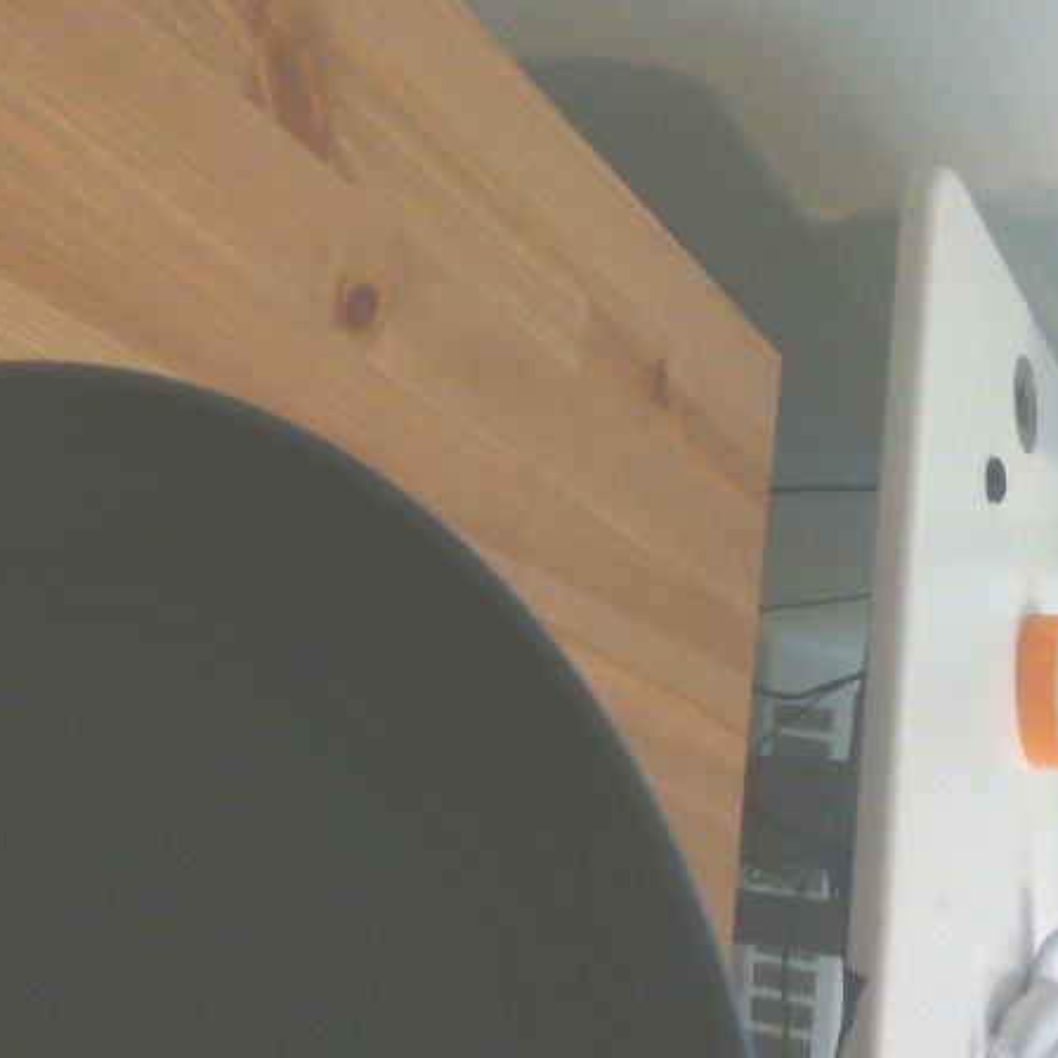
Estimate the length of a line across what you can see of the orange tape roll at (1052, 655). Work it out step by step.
True size ≈ 9.9 cm
Opposite edges: (1052, 615), (1052, 766)
Size in pixels = 766 − 615 = 151 px
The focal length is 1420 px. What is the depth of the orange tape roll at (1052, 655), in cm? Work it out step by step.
Depth = focal length × true size ÷ size in pixels = 1420 × 9.9 ÷ 151 = 93.1 cm
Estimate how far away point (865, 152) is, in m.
0.987
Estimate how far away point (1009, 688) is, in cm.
92.0
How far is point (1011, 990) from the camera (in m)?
0.896
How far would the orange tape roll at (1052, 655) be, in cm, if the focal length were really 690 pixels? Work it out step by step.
Depth = focal length × true size ÷ size in pixels = 690 × 9.9 ÷ 151 = 45.2 cm
